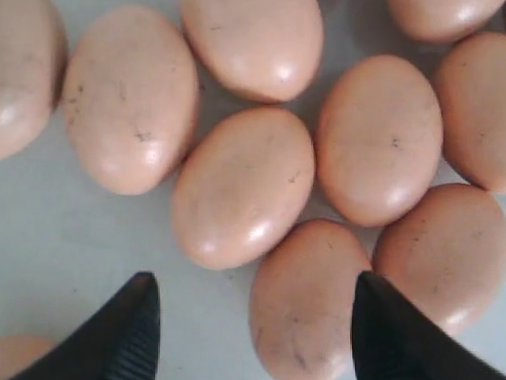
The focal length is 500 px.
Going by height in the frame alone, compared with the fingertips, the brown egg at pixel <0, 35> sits higher.
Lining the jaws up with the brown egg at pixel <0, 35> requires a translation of 0.07 meters to the left and 0.06 meters up.
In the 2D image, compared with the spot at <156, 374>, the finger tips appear higher.
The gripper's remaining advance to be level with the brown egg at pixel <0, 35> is 0.04 meters.
